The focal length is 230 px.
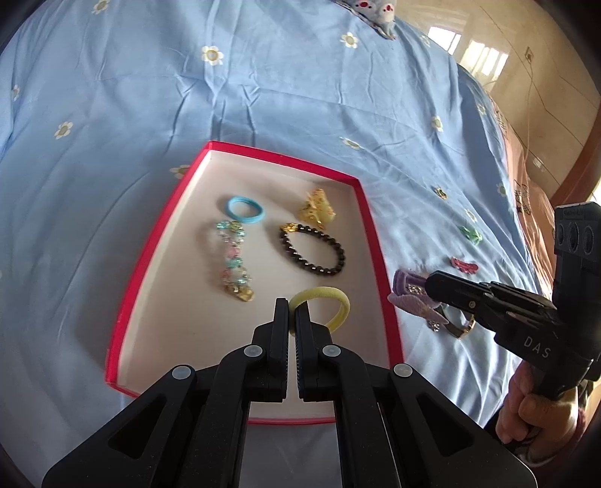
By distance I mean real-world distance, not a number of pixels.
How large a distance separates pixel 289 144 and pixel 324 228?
0.163m

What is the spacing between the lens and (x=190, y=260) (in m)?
0.189

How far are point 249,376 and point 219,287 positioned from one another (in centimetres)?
12.0

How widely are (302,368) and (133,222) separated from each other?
0.665 ft

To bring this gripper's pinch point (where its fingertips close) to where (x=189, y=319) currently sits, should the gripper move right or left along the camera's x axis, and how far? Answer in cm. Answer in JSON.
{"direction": "left", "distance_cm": 7.6}

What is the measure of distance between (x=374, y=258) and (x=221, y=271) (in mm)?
153

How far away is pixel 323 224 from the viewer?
261 millimetres

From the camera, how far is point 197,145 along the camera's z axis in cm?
31.4

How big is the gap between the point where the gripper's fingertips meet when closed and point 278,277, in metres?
0.076

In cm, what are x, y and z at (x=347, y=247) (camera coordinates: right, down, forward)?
(6.4, 0.1, 25.2)

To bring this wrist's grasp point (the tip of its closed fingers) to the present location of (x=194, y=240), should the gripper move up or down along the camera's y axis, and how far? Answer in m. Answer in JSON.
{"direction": "up", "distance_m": 0.041}

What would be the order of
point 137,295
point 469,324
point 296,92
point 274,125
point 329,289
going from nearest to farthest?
1. point 329,289
2. point 137,295
3. point 469,324
4. point 274,125
5. point 296,92

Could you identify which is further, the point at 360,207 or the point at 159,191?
the point at 360,207

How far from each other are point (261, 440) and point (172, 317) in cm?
11.3

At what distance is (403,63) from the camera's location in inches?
16.30

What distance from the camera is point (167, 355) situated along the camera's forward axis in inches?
5.36

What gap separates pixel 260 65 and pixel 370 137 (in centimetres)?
27.6

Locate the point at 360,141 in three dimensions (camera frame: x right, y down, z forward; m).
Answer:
(0.147, -0.218, 0.430)

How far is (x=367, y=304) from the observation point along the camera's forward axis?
0.211 metres

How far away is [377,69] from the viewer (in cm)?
41.6

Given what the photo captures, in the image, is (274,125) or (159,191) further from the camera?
(274,125)

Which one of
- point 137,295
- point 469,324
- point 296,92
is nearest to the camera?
point 137,295

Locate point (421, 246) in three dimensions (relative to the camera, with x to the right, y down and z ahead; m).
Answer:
(0.189, 0.000, 0.295)

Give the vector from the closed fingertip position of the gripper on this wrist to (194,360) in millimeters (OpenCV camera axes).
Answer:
(-67, 45, 9)

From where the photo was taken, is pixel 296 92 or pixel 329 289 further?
pixel 296 92

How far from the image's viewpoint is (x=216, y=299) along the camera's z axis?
17.5 centimetres

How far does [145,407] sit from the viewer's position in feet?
0.155
